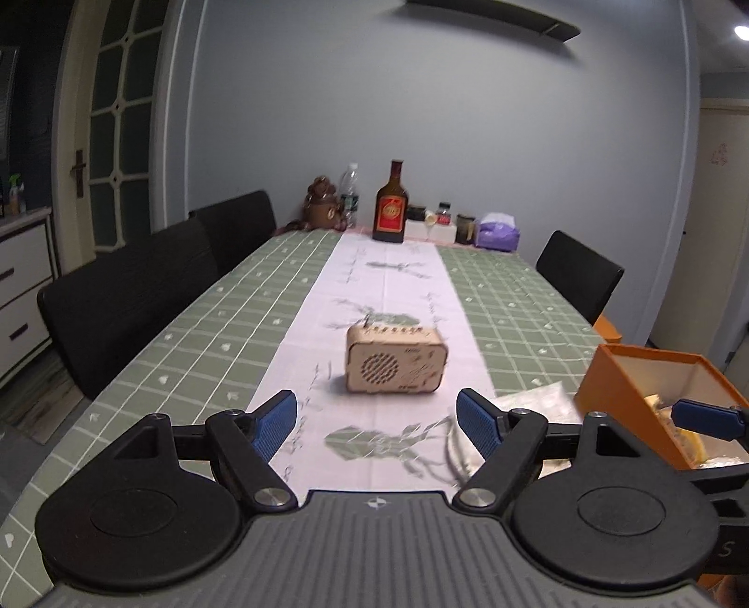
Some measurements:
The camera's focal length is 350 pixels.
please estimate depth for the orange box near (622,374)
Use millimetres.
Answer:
283
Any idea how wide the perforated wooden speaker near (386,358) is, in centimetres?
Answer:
8.0
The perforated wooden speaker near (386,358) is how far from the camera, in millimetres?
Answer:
391
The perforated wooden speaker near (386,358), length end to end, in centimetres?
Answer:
11.4
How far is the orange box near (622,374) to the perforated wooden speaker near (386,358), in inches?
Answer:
10.2
